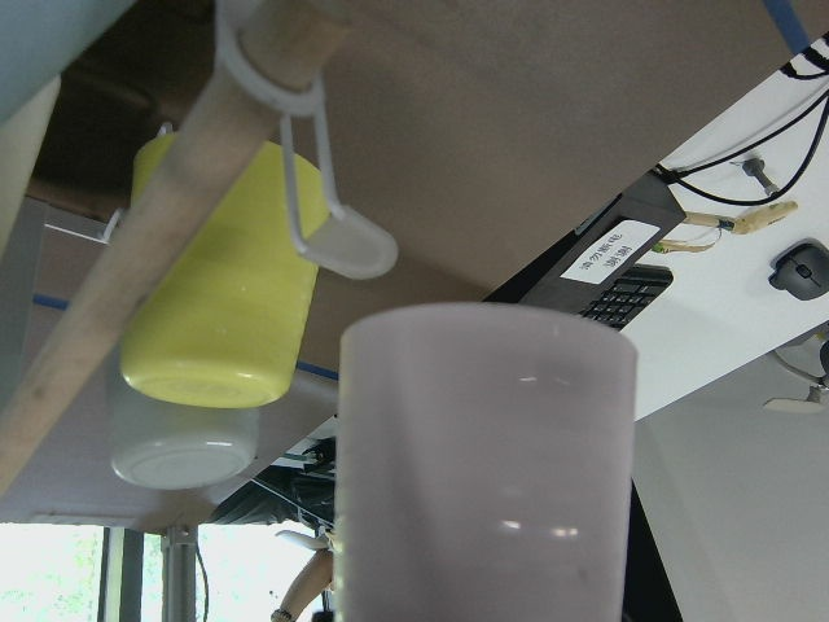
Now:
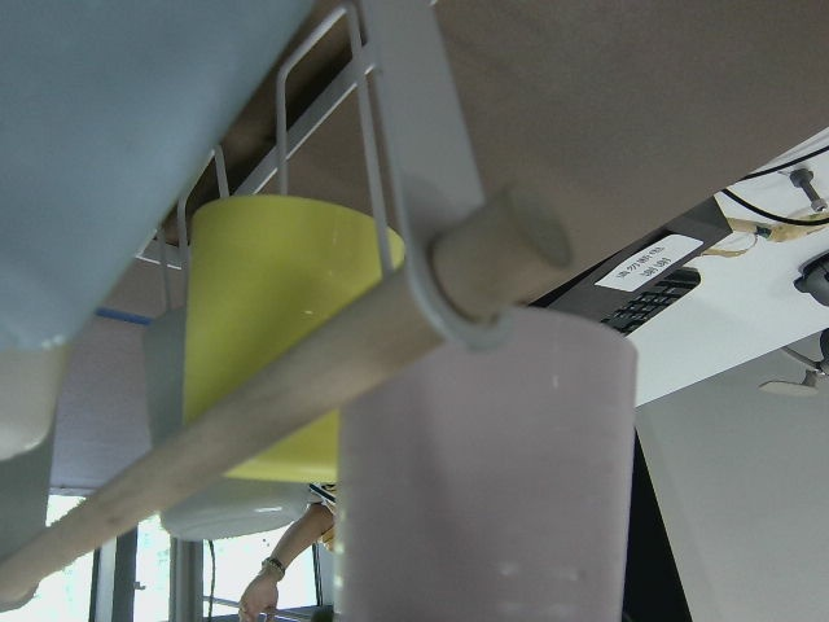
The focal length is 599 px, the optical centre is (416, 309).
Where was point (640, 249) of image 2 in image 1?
[598, 237]
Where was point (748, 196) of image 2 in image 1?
[705, 187]
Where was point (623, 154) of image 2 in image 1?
[555, 128]
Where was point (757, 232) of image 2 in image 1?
[720, 226]
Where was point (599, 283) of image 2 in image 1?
[564, 275]
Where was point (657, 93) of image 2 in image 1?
[575, 64]
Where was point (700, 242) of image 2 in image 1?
[656, 228]
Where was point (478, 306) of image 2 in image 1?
[283, 74]
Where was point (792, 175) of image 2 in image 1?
[744, 165]
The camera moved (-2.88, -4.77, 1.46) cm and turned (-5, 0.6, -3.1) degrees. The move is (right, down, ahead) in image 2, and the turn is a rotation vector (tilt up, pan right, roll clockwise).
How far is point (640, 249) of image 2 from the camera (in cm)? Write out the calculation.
Match in image 1: (598, 237)
Lens distortion: small
Corrected for the turn = (598, 237) rotated by (5, -0.6, 3.1) degrees = (599, 194)
Disparity in y = 194 - 249 = -55 px
Pixels from centre = 194 - 309 = -115 px
Depth = (focal length × move down - pixels from centre × move ahead) / disparity = (599 × (-4.77) - (-115) × 1.46) / (-55) = (-2857.23 - (-167.9)) / (-55) = -2689.33 / (-55) = 48.9 cm
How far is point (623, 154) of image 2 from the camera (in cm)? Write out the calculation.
Match in image 1: (555, 128)
Lens distortion: small
Corrected for the turn = (555, 128) rotated by (5, -0.6, 3.1) degrees = (564, 78)
Disparity in y = 78 - 154 = -76 px
Pixels from centre = 78 - 309 = -231 px
Depth = (focal length × move down - pixels from centre × move ahead) / disparity = (599 × (-4.77) - (-231) × 1.46) / (-76) = (-2857.23 - (-337.26)) / (-76) = -2519.97 / (-76) = 33.2 cm
